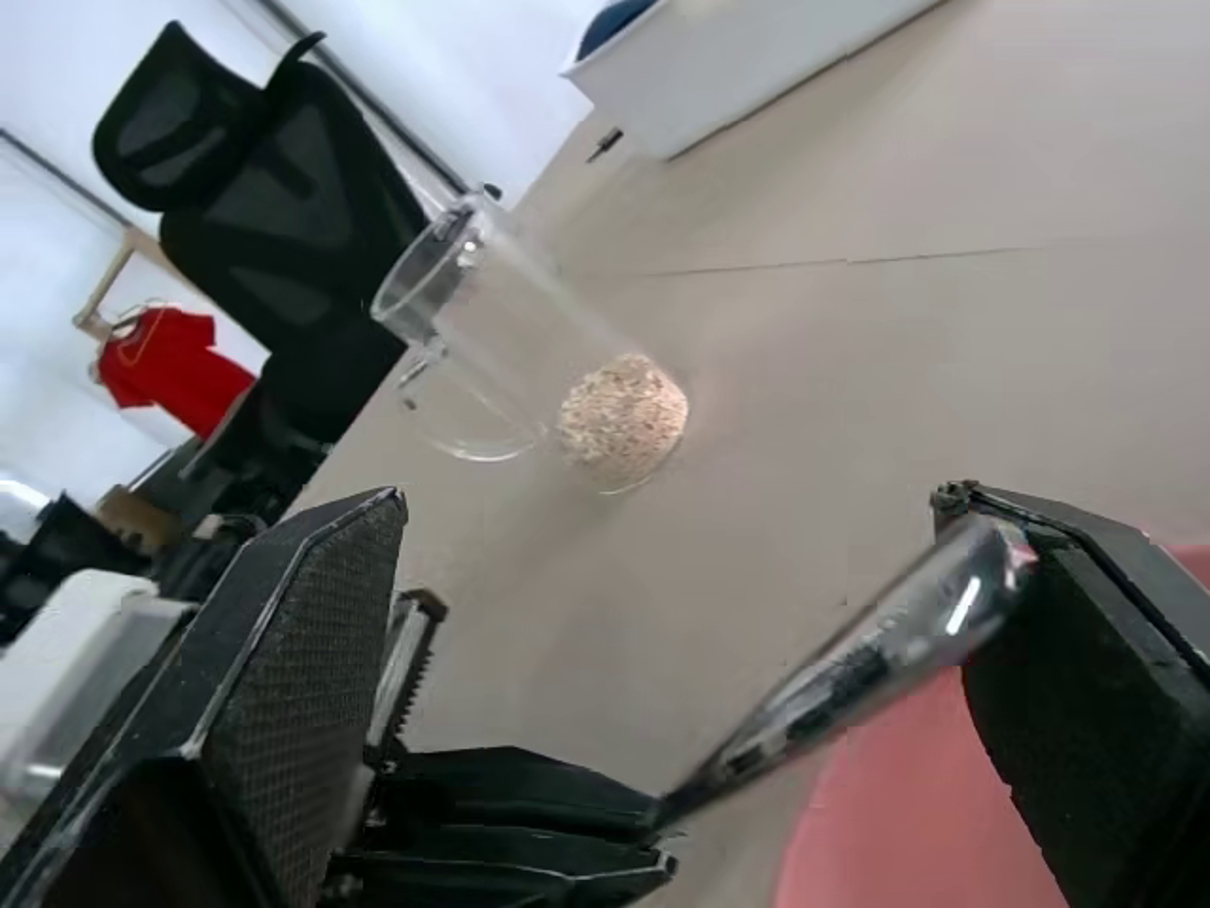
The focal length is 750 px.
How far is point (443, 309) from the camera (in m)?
0.266
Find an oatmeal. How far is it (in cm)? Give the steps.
Position in the image: (621, 411)
Opposite edges: (578, 464), (666, 376)
Size in pixels = √((666 - 578)² + (464 - 376)²) = 124 px
Actual size ≈ 5.1 cm
Depth = focal length · actual size / size in pixels = 750 · 5.1 / 124 = 30.8 cm
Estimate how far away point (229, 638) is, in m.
0.061
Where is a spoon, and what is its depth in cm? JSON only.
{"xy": [872, 644], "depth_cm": 7.8}
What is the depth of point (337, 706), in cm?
7.5
